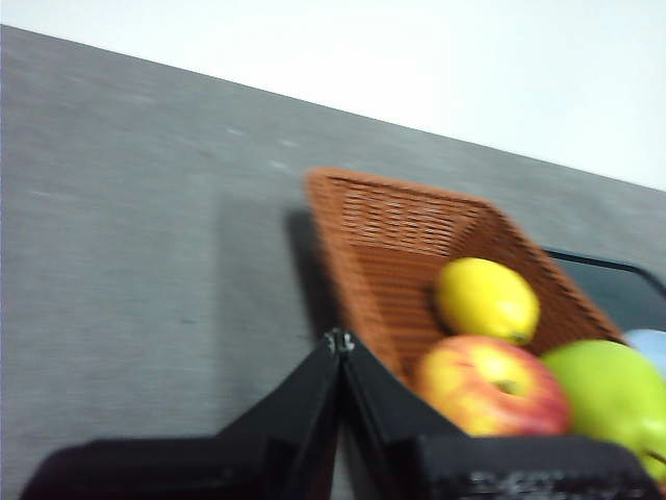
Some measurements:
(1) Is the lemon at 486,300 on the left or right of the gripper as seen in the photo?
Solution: Right
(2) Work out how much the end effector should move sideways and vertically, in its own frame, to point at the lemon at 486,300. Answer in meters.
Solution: 0.095 m to the right, 0.067 m down
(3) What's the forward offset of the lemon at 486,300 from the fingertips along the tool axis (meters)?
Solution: 0.164 m
